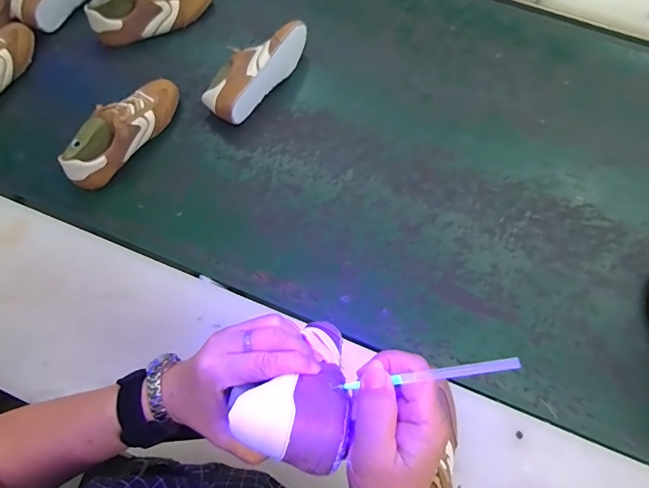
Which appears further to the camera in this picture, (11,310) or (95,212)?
(95,212)

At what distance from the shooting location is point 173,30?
0.875 m

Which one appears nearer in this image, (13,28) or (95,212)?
(95,212)

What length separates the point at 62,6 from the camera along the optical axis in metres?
0.851

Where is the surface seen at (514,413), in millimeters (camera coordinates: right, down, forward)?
(262, 234, 563)

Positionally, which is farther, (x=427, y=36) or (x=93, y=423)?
(x=427, y=36)

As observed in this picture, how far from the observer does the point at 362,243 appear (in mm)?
705

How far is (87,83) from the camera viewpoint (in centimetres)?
83.1

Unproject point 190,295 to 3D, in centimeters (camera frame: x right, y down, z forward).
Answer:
(-21.5, 8.3, 65.3)

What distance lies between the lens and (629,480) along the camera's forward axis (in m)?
0.517

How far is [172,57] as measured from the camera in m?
0.887

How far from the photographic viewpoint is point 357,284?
67.3 centimetres

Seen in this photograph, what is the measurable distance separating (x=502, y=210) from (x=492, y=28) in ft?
1.464

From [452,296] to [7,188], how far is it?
31.90 inches

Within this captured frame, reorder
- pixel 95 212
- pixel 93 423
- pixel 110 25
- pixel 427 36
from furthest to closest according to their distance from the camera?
pixel 427 36 > pixel 110 25 > pixel 95 212 > pixel 93 423

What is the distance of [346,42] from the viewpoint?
2.886ft

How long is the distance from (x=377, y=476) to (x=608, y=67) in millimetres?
975

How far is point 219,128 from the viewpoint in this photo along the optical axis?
788mm

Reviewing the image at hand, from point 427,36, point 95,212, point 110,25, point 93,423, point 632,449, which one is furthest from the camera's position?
point 427,36

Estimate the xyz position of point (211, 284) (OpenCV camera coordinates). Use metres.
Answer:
(-0.186, 0.067, 0.671)

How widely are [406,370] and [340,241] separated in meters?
0.443

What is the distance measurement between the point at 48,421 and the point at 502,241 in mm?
681

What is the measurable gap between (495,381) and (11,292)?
741 millimetres
